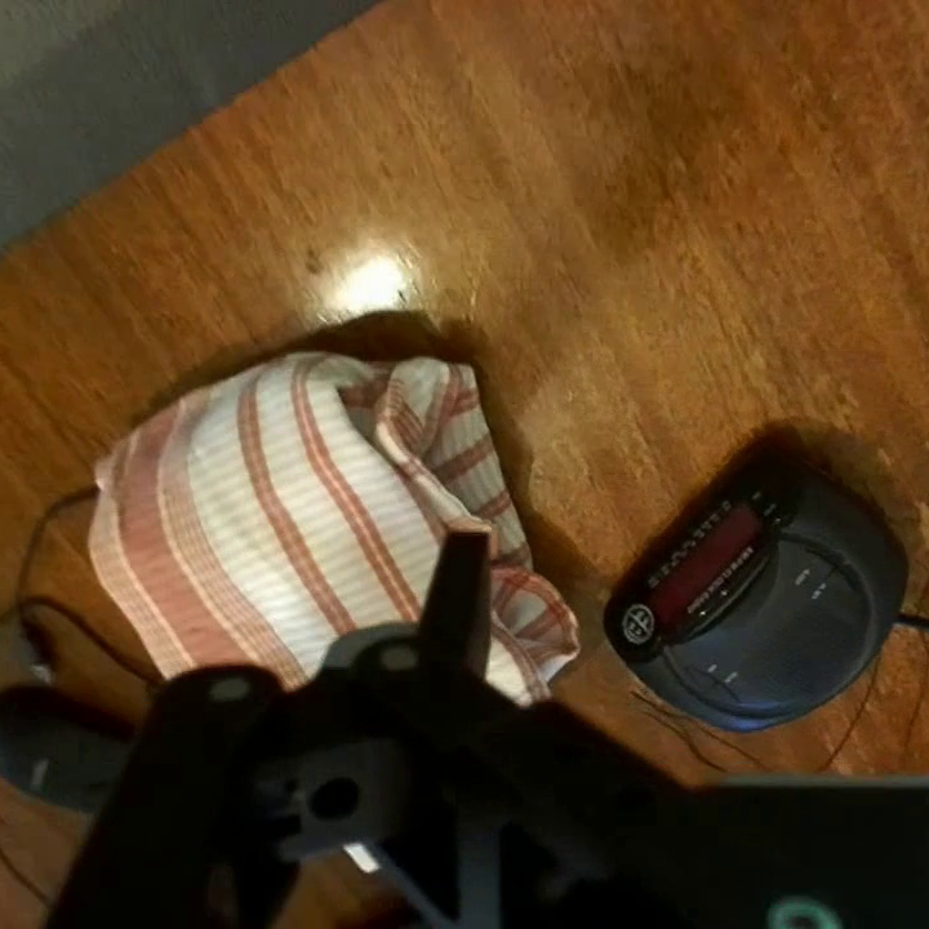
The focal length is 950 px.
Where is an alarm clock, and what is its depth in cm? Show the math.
Pixel: (761, 608)
Opposite edges: (672, 706), (859, 495)
Size in the image = √((859 - 672)² + (706 - 495)²) = 282 px
True size ≈ 13.3 cm
Distance = focal length · true size / size in the image = 950 · 13.3 / 282 = 44.8 cm
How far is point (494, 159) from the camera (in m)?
0.418
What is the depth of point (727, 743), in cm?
51.6
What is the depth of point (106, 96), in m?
1.129
